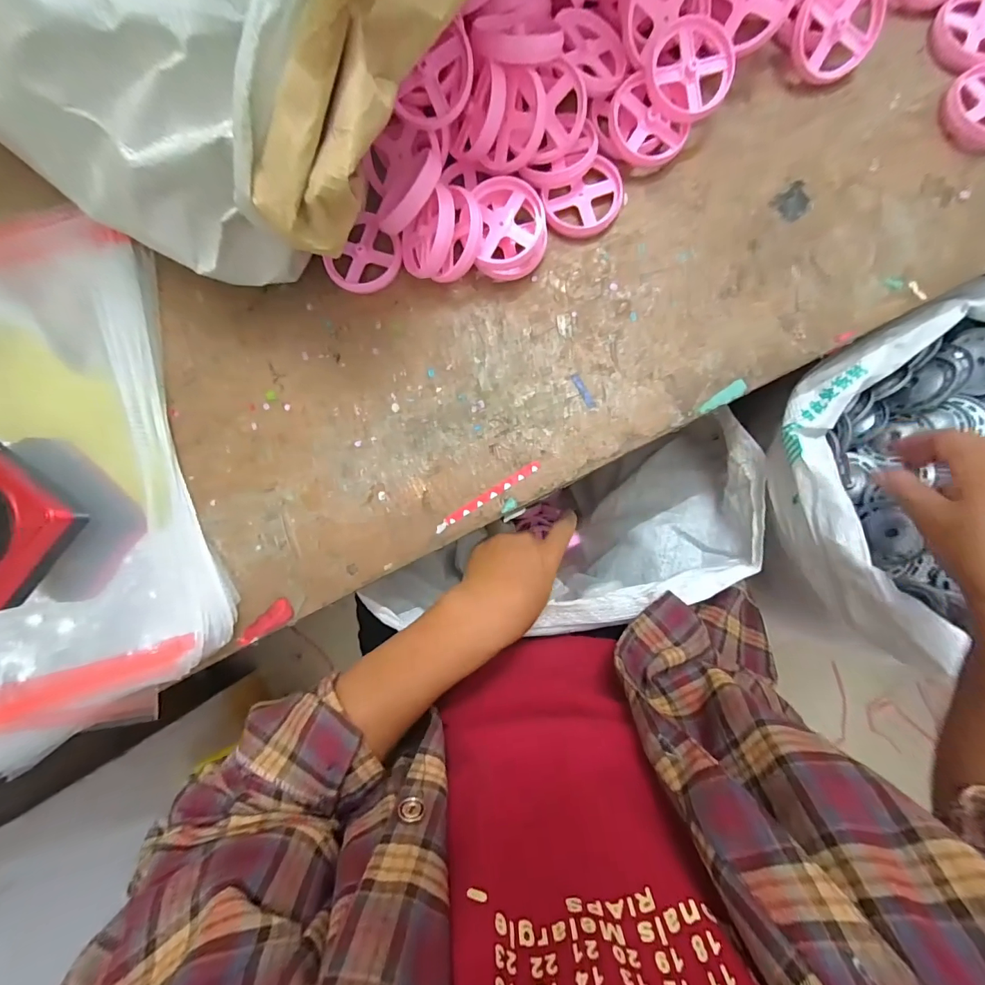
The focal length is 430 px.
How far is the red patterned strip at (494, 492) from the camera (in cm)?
33.2
